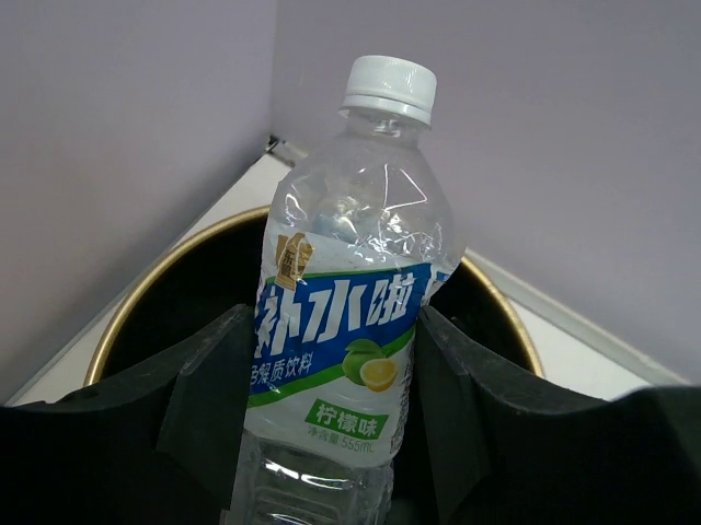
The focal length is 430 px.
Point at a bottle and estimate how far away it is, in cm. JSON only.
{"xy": [358, 243], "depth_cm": 12.9}
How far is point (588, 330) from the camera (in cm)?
58.3
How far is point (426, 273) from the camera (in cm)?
13.5
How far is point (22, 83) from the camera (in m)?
0.267
